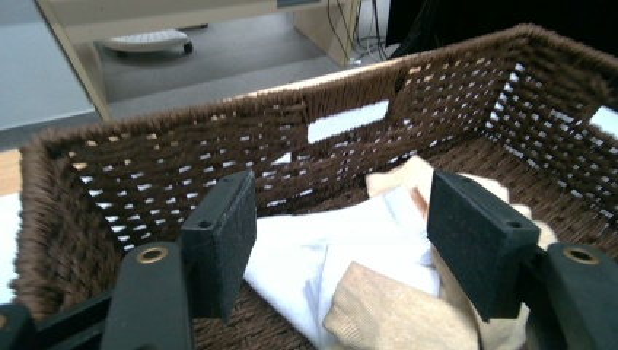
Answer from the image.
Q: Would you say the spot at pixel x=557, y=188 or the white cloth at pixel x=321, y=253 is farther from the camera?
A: The spot at pixel x=557, y=188
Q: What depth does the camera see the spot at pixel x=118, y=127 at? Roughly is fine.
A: 16 cm
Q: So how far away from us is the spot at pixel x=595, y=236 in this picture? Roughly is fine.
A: 26 cm
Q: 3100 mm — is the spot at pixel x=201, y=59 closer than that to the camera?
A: Yes
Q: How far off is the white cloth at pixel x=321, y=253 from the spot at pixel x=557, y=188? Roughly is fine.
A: 24 cm
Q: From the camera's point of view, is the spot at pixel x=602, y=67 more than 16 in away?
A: No
